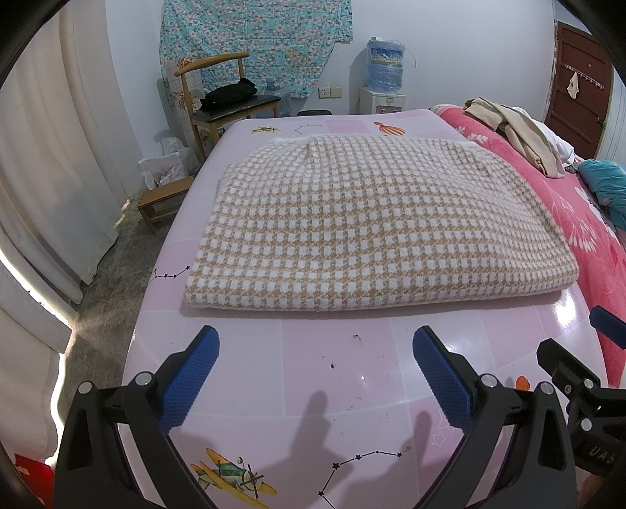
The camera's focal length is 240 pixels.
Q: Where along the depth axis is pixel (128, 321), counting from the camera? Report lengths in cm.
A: Close to 73.3 cm.
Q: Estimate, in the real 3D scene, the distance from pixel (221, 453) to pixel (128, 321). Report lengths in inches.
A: It's about 35.2 in.
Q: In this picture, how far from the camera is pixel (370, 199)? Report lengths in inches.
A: About 8.9 in.
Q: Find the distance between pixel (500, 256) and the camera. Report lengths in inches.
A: Approximately 7.4 in.
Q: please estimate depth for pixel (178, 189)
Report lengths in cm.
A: Around 91.6 cm.
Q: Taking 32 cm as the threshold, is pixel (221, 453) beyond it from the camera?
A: no
